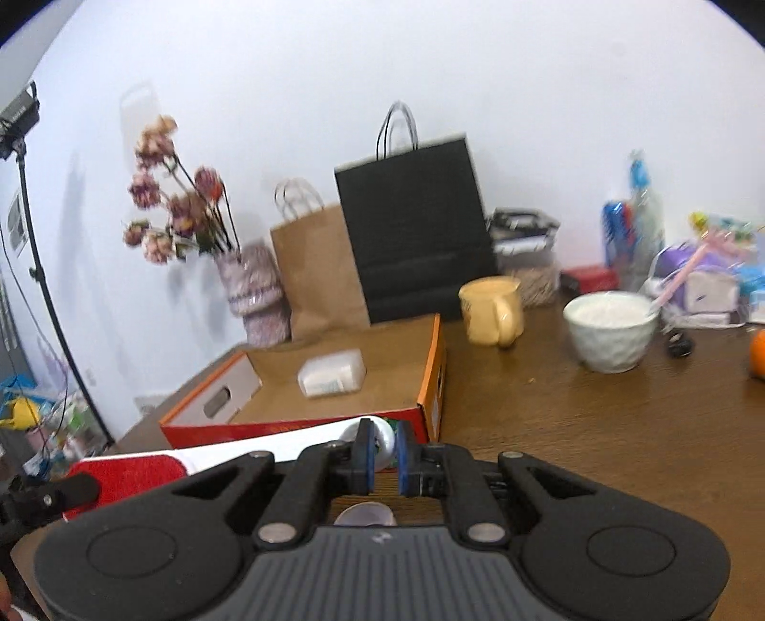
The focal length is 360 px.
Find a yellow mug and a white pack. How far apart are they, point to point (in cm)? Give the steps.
Yellow mug: pixel (492, 311), depth ≈ 48.6 cm
White pack: pixel (332, 373), depth ≈ 47.7 cm
Gap across the image ≈ 23.9 cm
Depth gap = 48.6 - 47.7 = 0.9 cm
Total distance = √(gap across the image² + depth gap²) = √(23.9² + 0.9²) = 23.9 cm
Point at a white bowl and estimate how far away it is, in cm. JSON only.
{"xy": [610, 331], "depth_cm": 31.8}
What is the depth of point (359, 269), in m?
0.662
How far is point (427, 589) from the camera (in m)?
0.043
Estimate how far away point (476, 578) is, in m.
0.044
